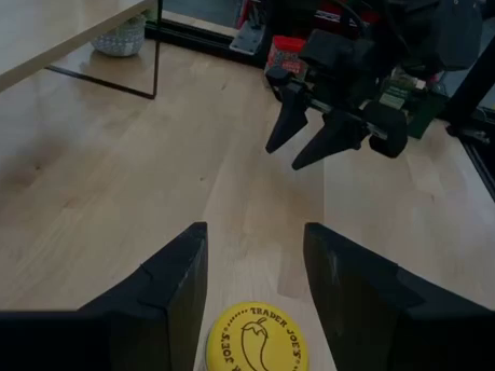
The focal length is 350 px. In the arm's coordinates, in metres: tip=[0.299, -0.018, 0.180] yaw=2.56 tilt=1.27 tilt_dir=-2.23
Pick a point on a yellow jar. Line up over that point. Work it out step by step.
Yellow jar: at (256, 343)
Going straight down, the gripper lands at: (209, 357)
Offset right in the picture ≈ 0.021 m
Offset up in the picture ≈ 0.007 m
Picture right, in the arm's axes = (cos(yaw), sin(yaw)) = (cos(2.56), sin(2.56)) = (-0.836, 0.549)
Picture up, in the arm's axes = (-sin(yaw), cos(yaw)) = (-0.549, -0.836)
Move = offset right × picture right + offset up × picture up = 0.021 × (-0.836, 0.549) + 0.007 × (-0.549, -0.836) = (-0.021, 0.006) m
Goal = tip + move = (0.299, -0.018) + (-0.021, 0.006) = (0.278, -0.012) m
Length of the move = √((-0.021)² + 0.006²) = 0.022 m
Lined up before the move (within 0.02 m)? 0.022 ≥ 0.02, so no
